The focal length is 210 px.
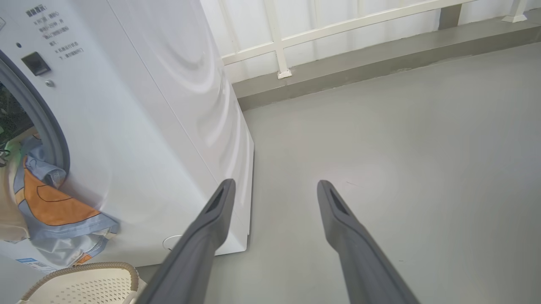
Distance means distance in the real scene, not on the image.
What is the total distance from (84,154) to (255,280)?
36.7 centimetres

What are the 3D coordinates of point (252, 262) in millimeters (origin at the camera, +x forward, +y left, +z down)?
(434, 35, 241)

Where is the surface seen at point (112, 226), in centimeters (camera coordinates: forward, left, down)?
(34.6, 26.9, 13.2)

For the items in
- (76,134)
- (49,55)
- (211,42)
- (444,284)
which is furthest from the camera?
(211,42)

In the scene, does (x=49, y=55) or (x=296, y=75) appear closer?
(x=49, y=55)

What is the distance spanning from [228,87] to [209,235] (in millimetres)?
551

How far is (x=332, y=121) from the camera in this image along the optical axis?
73.9 centimetres

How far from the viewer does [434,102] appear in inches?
26.05

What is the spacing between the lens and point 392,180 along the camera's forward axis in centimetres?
49.1

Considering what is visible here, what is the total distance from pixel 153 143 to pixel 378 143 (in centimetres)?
57.7

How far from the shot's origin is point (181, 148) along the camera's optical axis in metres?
0.28

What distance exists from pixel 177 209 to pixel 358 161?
0.46 metres

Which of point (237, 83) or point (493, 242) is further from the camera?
point (237, 83)

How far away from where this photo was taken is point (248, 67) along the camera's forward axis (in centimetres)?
100.2

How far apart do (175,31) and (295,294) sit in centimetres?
50.0

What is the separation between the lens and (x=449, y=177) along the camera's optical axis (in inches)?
17.81

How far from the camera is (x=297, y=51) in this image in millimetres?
1012

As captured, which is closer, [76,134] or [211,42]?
[76,134]

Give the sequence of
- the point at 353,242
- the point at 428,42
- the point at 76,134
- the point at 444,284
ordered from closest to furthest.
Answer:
the point at 353,242
the point at 76,134
the point at 444,284
the point at 428,42

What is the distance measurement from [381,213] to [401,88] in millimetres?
565

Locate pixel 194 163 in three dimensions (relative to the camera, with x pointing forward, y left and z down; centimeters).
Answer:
(30.9, 11.2, 2.1)

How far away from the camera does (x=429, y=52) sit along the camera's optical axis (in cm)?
84.0

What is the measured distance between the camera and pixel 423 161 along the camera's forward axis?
1.653ft
